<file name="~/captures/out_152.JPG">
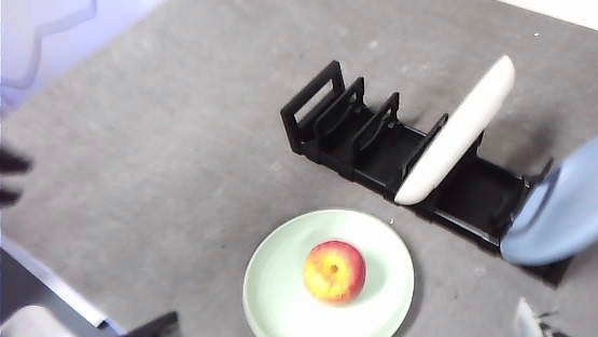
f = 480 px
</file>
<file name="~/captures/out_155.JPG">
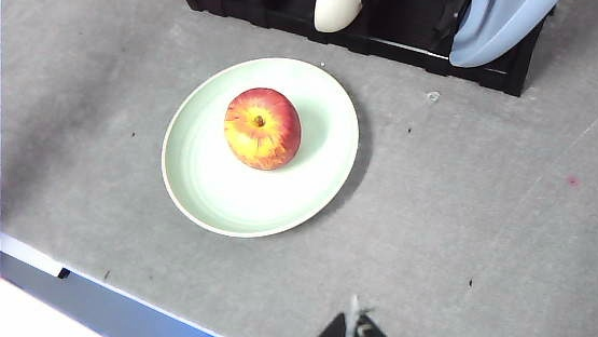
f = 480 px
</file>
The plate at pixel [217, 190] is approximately 20 centimetres in width.
